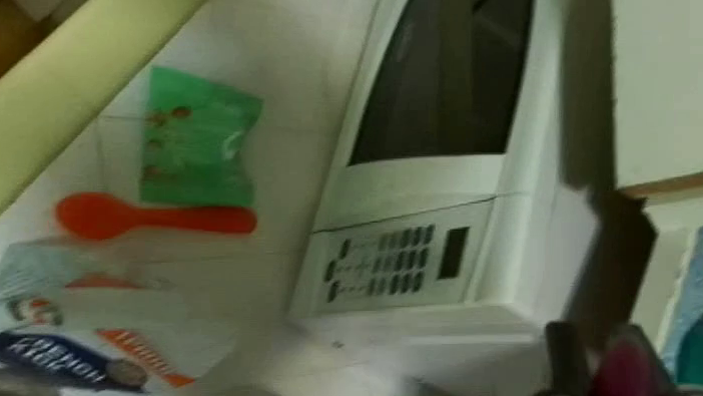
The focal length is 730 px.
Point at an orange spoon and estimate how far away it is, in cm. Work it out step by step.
Position in the image: (154, 218)
Edge pixels: (54, 217), (256, 217)
Apparent size = 256 − 54 = 202 px
Real size ≈ 15.2 cm
Distance = focal length × real size / apparent size = 730 × 15.2 / 202 = 54.9 cm
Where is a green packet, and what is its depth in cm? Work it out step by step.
Position in the image: (199, 135)
Edge pixels: (194, 206), (206, 78)
Apparent size = √((206 − 194)² + (206 − 78)²) = 129 px
Real size ≈ 10.1 cm
Distance = focal length × real size / apparent size = 730 × 10.1 / 129 = 57.2 cm
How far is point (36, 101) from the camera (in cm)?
49.9
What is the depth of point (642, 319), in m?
0.40
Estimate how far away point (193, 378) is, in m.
0.42
